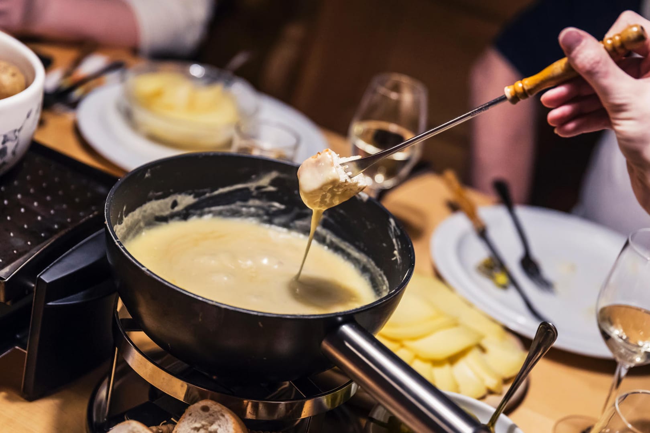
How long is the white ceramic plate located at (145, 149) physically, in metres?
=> 0.233
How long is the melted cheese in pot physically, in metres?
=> 0.184
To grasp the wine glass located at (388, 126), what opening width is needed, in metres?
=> 0.068
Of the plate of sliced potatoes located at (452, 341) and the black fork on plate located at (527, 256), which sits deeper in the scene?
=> black fork on plate
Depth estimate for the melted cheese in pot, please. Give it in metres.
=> 0.697
